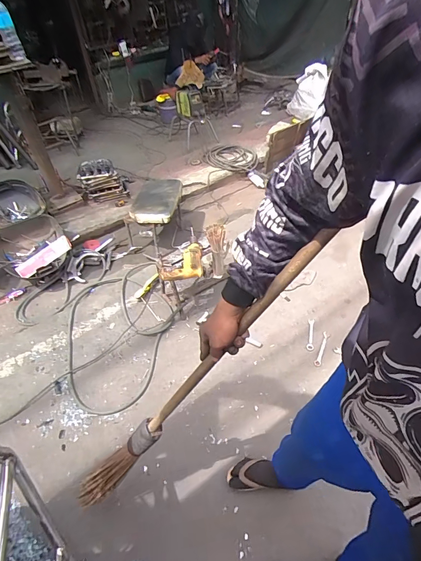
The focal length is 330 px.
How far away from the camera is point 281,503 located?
1042mm

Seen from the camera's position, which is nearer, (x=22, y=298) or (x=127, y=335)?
(x=127, y=335)

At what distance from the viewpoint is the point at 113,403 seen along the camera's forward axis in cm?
128.8

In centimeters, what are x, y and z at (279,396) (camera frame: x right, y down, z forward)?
(26.7, 45.2, 128.8)

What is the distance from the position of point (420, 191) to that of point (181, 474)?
1166mm

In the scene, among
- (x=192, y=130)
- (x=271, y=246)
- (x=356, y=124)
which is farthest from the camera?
(x=192, y=130)

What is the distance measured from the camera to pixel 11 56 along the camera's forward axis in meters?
1.455

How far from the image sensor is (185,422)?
4.046ft

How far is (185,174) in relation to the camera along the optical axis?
8.237 ft

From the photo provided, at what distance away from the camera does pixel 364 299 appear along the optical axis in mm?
1679

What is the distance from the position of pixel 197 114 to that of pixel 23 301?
1928mm

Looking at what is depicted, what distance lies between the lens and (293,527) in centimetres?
99.5

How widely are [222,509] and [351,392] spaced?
0.851 m

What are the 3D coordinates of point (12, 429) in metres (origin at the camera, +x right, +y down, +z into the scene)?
(-0.714, 0.537, 1.199)

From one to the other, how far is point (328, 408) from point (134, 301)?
1248 mm

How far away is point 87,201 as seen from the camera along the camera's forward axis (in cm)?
212.8

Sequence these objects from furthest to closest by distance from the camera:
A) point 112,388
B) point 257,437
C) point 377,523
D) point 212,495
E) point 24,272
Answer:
1. point 24,272
2. point 112,388
3. point 257,437
4. point 212,495
5. point 377,523

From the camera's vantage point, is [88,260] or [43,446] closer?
[43,446]

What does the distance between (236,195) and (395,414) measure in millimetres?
2313

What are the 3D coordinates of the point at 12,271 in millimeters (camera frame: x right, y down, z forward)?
(-1004, -46, 1681)

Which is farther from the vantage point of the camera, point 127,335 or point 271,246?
point 127,335

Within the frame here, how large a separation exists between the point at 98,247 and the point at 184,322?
812mm

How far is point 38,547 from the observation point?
0.957 m
